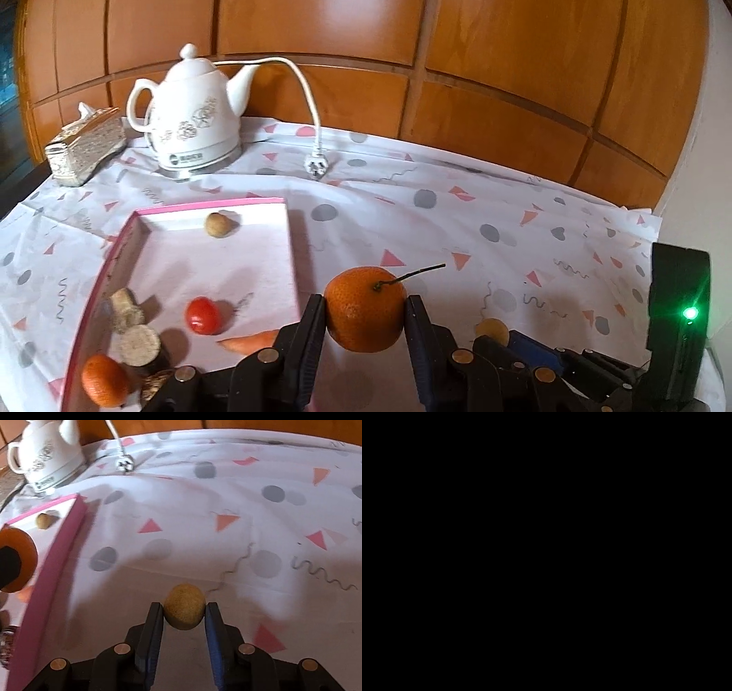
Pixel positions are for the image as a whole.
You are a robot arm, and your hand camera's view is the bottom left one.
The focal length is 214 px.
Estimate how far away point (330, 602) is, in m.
0.138
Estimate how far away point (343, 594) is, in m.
0.139
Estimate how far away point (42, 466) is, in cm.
34.5
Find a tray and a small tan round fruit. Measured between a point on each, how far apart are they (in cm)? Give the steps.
Tray: pixel (50, 559), depth ~ 18.6 cm
Small tan round fruit: pixel (184, 606), depth ~ 11.5 cm
Difference across the image ~ 13.7 cm
Depth difference = 18.6 - 11.5 = 7.1 cm
Distance = sqrt(difference across the image**2 + depth difference**2) = sqrt(13.7**2 + 7.1**2) = 15.4 cm
